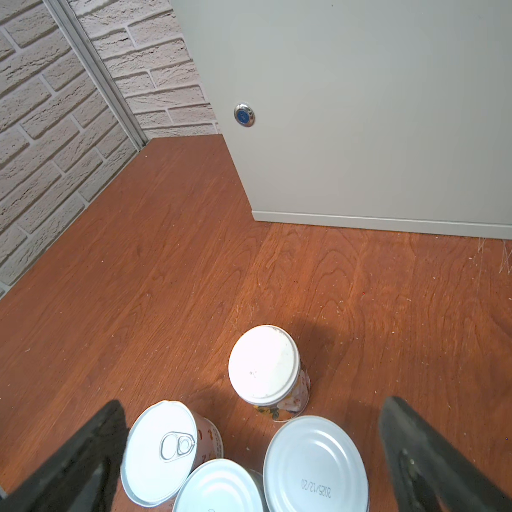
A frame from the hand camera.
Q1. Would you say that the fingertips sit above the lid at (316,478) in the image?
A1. yes

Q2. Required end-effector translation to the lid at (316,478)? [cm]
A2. 4.8 right, then 14.4 down, then 5.3 forward

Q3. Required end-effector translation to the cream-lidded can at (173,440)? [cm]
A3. 6.7 left, then 16.9 down, then 9.6 forward

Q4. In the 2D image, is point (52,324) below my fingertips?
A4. no

